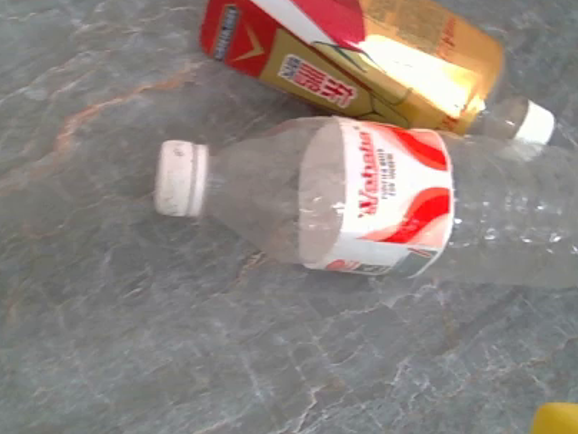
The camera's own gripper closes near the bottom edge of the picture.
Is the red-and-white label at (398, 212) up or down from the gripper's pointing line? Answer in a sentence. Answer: To aim directly at the red-and-white label at (398, 212), the end effector must shift, in its own frame, down.
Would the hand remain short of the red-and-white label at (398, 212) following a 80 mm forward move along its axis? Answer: yep
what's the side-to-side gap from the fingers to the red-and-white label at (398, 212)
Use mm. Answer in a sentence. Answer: Compared with the fingertips, the red-and-white label at (398, 212) sits off to the side by 60 mm right.
